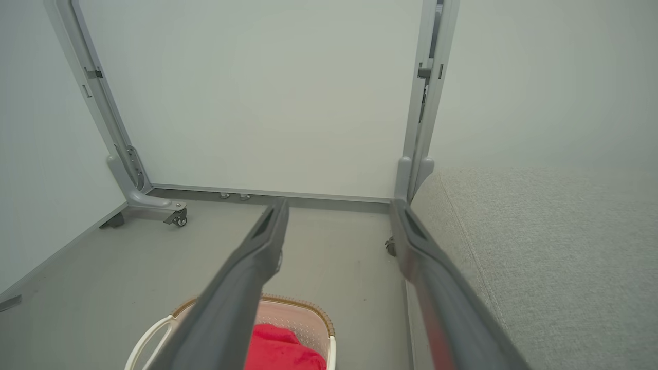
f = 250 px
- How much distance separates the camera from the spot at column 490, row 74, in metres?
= 0.633
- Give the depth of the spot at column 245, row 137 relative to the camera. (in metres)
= 0.825
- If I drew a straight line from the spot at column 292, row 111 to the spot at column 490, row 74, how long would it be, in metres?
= 0.539
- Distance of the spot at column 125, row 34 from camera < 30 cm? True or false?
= False
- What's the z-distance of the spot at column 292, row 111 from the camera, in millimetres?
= 759
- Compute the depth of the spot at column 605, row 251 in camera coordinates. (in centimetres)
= 26.6
